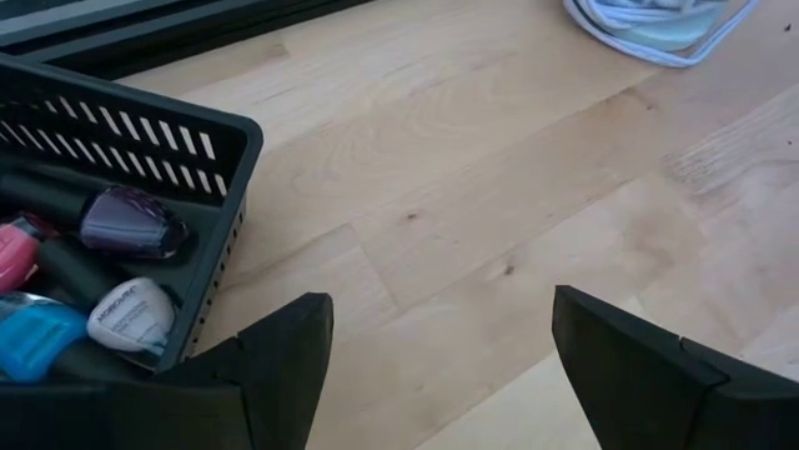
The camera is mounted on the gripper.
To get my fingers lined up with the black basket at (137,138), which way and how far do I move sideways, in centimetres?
11 centimetres left.
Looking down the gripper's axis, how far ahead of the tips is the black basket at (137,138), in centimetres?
Roughly 5 centimetres.
